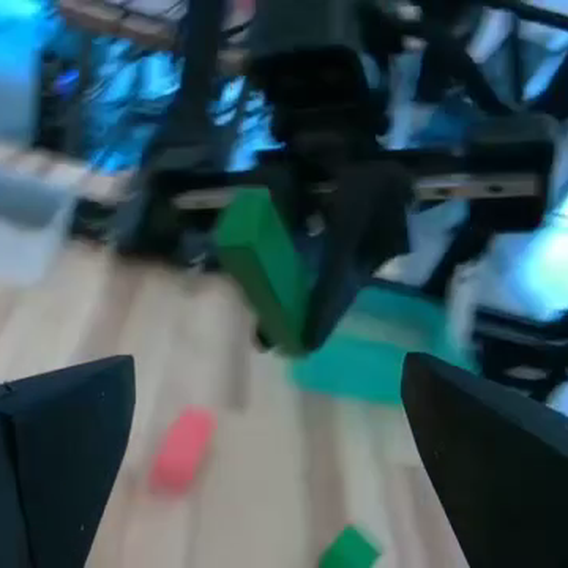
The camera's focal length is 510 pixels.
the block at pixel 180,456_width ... 3 cm
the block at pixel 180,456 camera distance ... 39 cm
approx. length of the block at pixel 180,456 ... 7 cm
